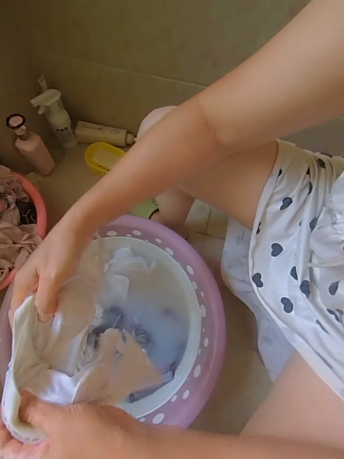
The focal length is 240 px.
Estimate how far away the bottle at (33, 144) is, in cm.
77.3
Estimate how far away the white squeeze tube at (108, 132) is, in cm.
89.9
